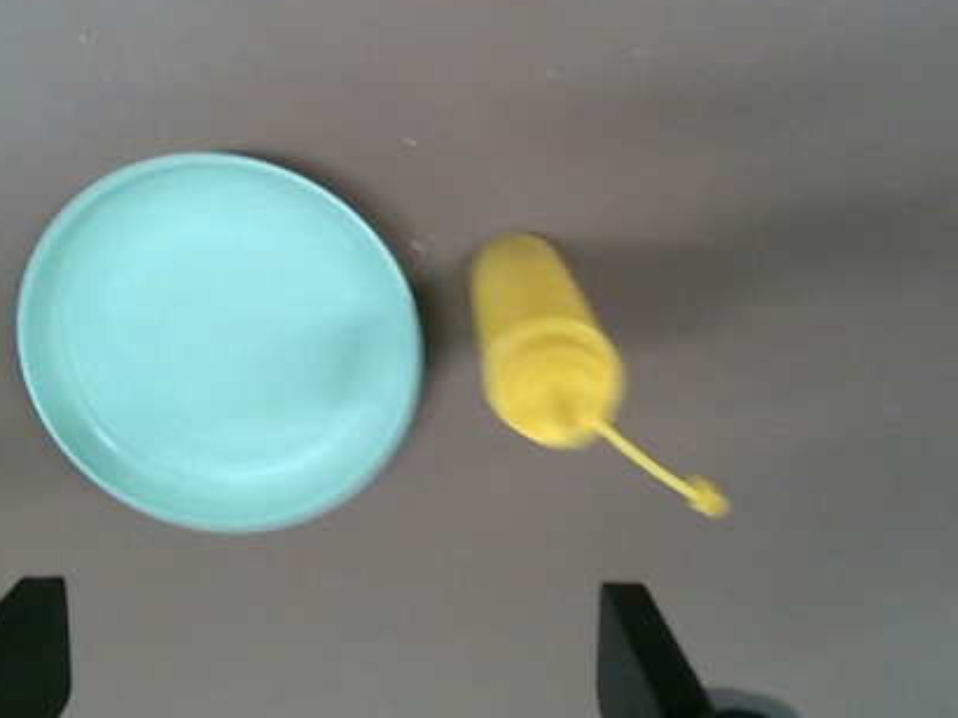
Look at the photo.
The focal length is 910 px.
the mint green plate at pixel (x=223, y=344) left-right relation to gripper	Left
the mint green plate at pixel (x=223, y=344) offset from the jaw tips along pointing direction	0.305 metres
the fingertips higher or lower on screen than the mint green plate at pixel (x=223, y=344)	Lower
